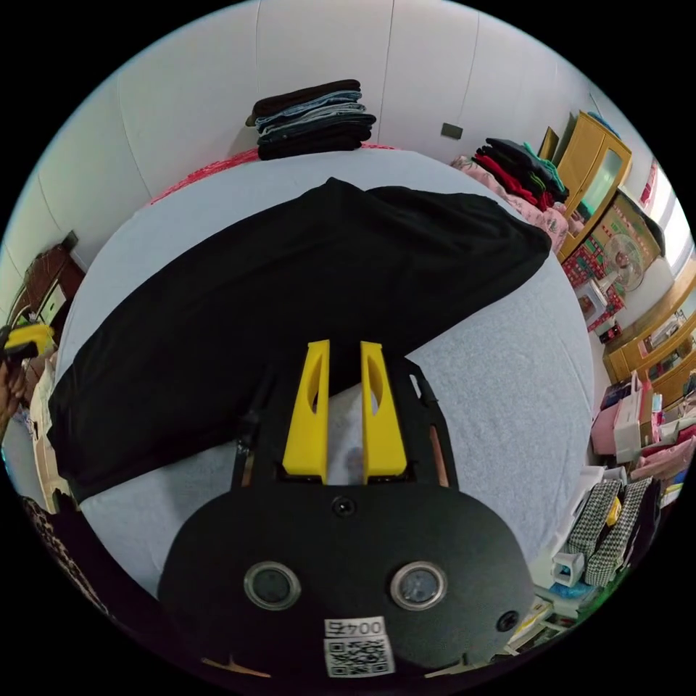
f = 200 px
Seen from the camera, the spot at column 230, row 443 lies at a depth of 6.1 in.
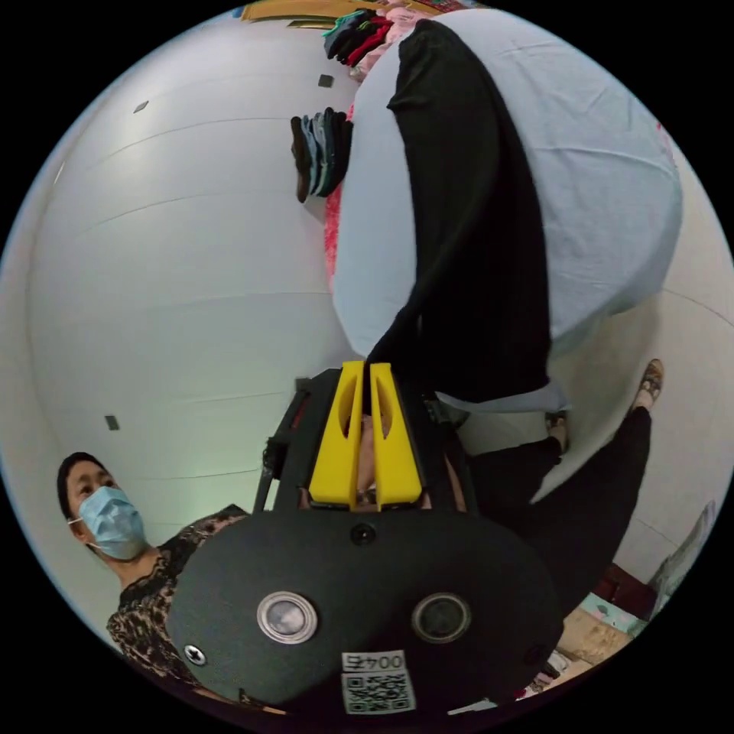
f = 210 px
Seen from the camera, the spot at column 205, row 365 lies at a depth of 47.5 in.
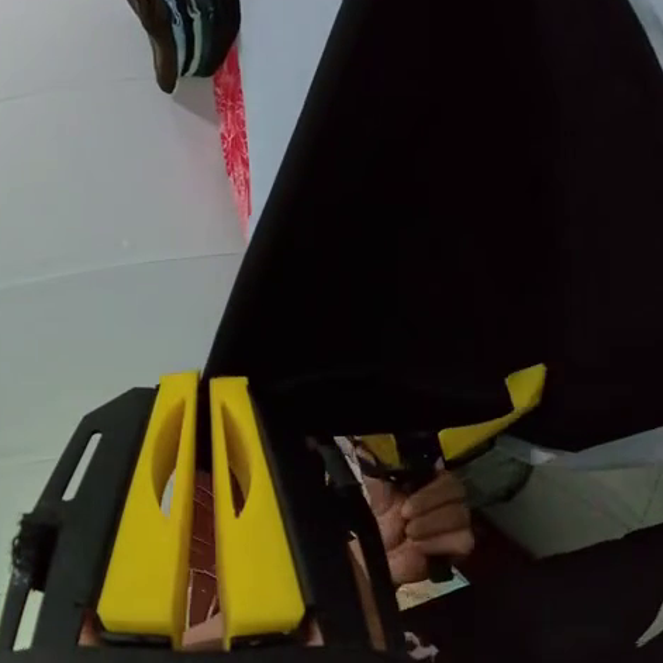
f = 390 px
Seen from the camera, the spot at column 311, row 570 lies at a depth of 2.5 in.
